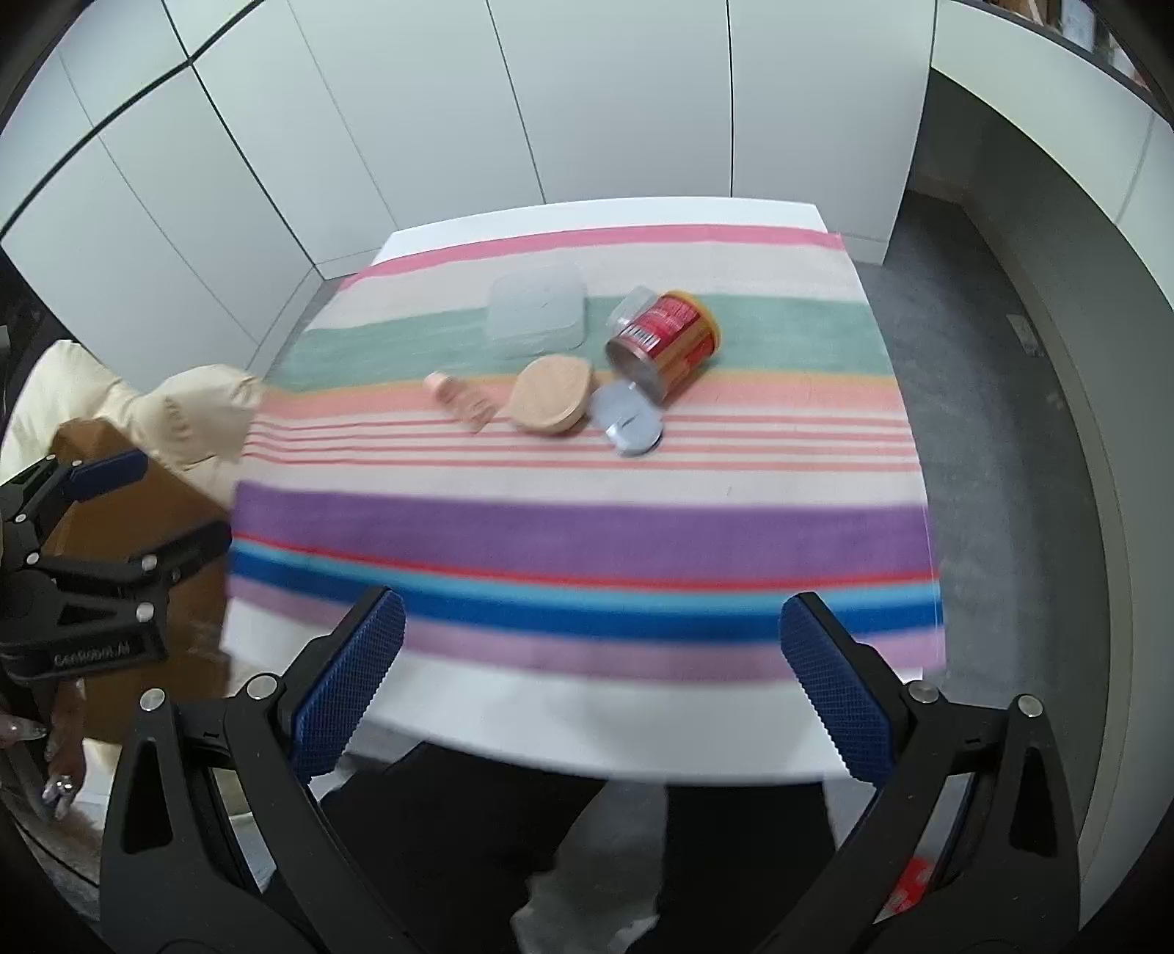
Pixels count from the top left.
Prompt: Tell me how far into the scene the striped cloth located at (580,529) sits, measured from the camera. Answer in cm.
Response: 28.6 cm.

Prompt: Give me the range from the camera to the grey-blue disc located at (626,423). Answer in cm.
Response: 30.4 cm.

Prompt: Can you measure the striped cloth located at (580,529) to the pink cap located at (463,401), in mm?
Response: 147 mm.

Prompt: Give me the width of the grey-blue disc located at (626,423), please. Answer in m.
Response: 0.039 m.

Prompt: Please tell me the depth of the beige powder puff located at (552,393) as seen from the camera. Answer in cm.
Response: 31.6 cm.

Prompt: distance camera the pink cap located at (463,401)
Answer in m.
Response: 0.350 m.

